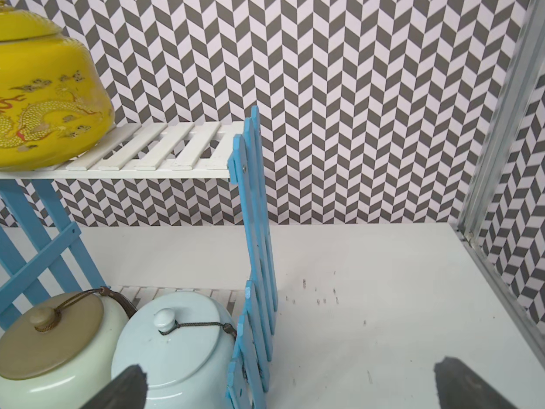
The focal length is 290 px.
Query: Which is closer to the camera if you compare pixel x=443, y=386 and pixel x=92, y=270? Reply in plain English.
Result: Measured from the camera, the closer of pixel x=443, y=386 and pixel x=92, y=270 is pixel x=443, y=386.
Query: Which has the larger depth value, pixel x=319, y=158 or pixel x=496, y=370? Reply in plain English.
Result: Of pixel x=319, y=158 and pixel x=496, y=370, the camera is farther from pixel x=319, y=158.
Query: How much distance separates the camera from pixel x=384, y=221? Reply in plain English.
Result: In this image, the depth of pixel x=384, y=221 is roughly 25.6 inches.
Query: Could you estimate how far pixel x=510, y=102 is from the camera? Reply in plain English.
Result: Measured from the camera, pixel x=510, y=102 is 19.0 inches away.
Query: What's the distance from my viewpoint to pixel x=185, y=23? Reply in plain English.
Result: The estimated depth of pixel x=185, y=23 from the camera is 18.6 inches.
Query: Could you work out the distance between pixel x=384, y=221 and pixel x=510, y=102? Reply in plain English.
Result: From pixel x=384, y=221 to pixel x=510, y=102 it is 11.5 inches.
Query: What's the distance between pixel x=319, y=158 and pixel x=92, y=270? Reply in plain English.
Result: A straight line from pixel x=319, y=158 to pixel x=92, y=270 would be 17.2 inches long.
